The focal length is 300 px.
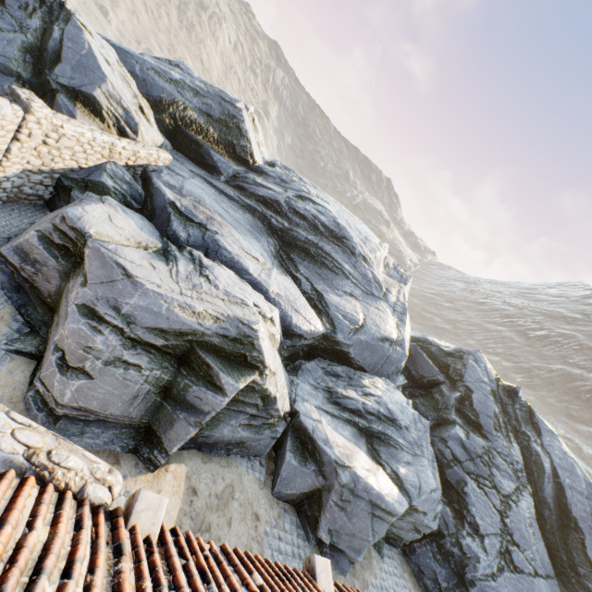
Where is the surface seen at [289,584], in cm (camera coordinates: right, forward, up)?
(-8, 388, -377)

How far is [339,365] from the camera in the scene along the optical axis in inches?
519

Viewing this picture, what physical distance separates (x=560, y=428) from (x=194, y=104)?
74.5 m

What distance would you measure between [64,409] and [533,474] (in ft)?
62.8

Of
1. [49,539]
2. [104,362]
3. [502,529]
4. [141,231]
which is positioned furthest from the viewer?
[502,529]

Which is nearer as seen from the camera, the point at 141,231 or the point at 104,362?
the point at 104,362

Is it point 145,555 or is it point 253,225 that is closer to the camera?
point 145,555

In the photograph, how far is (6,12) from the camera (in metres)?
9.23

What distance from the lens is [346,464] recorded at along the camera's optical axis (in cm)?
892

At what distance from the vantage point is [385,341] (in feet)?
45.0

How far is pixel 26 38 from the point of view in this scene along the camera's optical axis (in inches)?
367

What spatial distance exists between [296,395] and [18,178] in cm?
1068

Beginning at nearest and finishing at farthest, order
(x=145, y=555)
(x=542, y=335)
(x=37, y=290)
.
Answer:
(x=145, y=555) → (x=37, y=290) → (x=542, y=335)

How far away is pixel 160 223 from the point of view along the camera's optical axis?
35.0 feet

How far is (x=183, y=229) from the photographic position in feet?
33.7

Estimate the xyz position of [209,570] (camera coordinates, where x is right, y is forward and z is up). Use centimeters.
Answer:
(-94, 323, -299)

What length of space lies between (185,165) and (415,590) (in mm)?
20051

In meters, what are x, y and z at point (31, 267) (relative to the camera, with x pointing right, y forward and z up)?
(-6.22, 6.97, 0.66)

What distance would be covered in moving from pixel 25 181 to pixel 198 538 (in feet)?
34.2

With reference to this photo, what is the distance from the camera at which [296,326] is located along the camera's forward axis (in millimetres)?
10578

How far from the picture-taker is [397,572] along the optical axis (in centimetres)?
1052

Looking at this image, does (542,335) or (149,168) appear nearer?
(149,168)

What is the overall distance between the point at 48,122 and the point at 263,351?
26.9 ft
